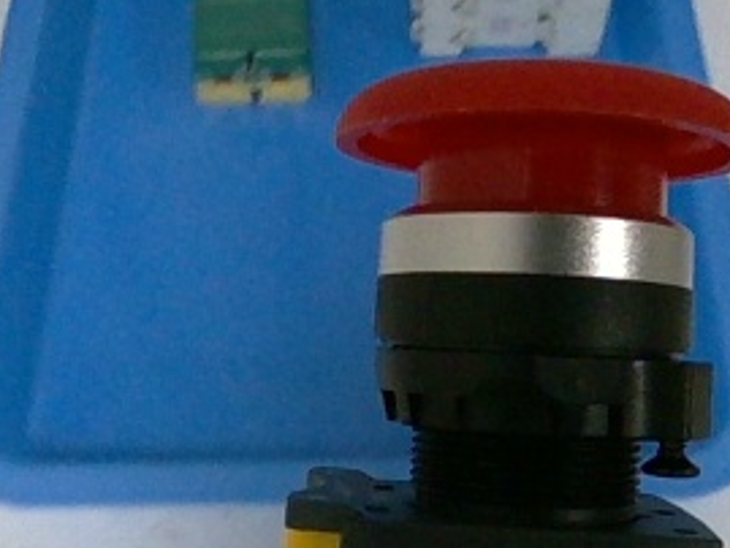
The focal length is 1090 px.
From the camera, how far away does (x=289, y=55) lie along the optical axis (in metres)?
0.406

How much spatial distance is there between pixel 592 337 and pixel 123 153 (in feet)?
1.159

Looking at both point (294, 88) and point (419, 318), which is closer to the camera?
point (419, 318)

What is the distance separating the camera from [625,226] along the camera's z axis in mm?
85

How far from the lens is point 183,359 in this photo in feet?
1.215

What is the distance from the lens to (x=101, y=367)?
369 mm

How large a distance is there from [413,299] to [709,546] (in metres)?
0.030

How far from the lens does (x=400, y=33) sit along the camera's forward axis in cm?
44.8

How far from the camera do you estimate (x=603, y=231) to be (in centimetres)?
8.4

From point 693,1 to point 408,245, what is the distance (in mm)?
368

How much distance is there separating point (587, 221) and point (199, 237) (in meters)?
0.322

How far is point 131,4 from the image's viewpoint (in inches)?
17.91

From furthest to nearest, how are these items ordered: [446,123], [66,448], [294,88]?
[294,88]
[66,448]
[446,123]

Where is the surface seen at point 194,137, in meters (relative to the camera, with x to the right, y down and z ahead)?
(-0.065, -0.052, 0.420)

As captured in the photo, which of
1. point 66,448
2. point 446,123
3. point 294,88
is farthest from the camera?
point 294,88

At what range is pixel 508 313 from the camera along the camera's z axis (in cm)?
8.4

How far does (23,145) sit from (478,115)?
0.325m

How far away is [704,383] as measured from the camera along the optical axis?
89 mm

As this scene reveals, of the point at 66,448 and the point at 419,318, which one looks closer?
the point at 419,318

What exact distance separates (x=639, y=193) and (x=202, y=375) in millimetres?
292

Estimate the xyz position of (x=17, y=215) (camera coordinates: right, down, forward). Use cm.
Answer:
(-11.7, -1.9, 37.0)

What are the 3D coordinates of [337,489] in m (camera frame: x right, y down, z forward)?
(-0.002, 0.019, 0.093)
